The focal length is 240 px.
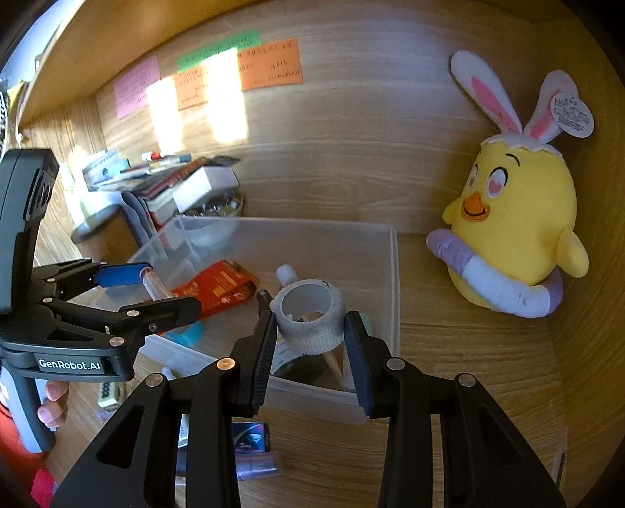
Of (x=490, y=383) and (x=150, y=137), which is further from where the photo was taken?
(x=150, y=137)

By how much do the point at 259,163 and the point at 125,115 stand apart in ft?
1.05

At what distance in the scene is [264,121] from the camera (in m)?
0.28

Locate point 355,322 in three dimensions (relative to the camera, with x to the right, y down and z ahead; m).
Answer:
(0.021, 0.029, 0.105)

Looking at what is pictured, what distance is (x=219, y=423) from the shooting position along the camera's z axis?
0.05 metres

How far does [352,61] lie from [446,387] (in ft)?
1.01

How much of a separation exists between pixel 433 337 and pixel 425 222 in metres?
0.17

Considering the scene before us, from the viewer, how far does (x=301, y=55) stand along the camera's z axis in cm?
21.3

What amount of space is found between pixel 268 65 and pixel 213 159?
14.8cm

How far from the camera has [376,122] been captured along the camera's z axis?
0.25m

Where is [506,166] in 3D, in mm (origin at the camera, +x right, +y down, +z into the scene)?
(165, -77, 139)

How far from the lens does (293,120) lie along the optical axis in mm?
273

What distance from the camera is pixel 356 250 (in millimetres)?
234

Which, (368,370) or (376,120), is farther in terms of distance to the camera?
(376,120)

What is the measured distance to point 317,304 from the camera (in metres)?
0.14

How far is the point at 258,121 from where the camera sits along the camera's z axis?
28.4cm

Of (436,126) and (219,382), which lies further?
(436,126)

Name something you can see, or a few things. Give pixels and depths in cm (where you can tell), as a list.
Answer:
- clear plastic bin [392, 281]
- red packet [219, 285]: 23.3 cm
